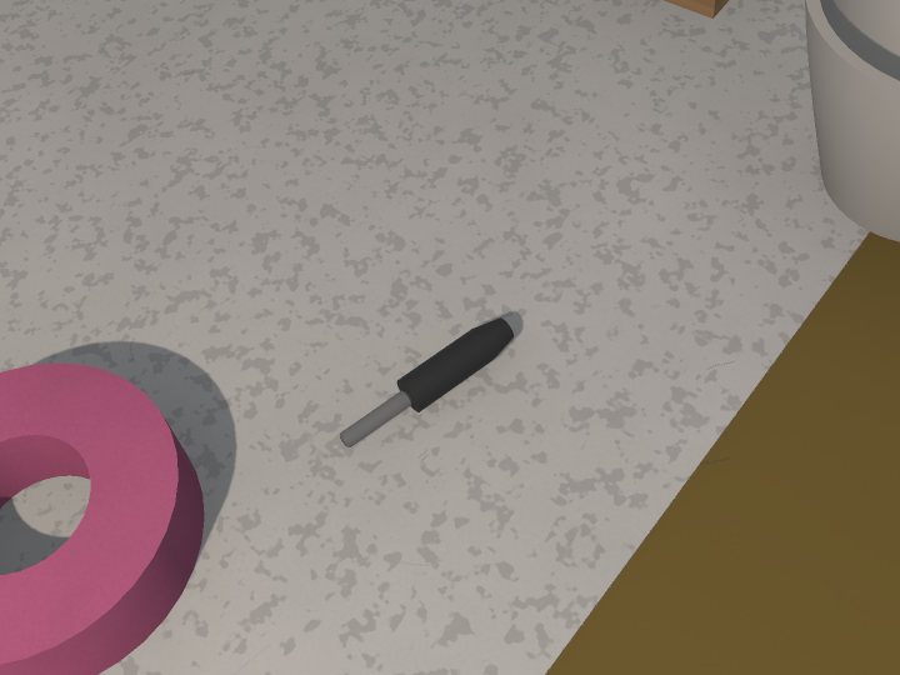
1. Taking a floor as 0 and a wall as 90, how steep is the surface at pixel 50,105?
approximately 0°
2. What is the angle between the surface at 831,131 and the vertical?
approximately 14°
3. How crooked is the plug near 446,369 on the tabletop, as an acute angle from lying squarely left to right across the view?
approximately 37°
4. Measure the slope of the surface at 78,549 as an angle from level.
approximately 0°
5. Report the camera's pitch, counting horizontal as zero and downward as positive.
approximately 55°
